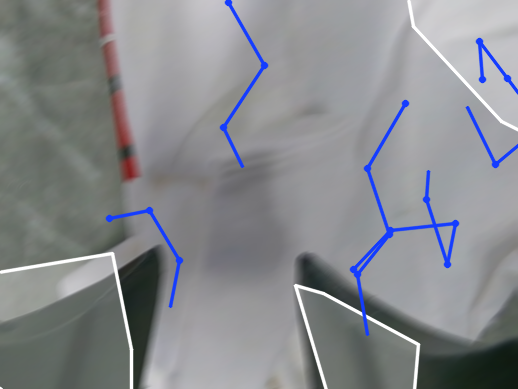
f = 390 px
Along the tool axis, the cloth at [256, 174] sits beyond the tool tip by 36 mm.
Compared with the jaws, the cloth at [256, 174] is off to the right.
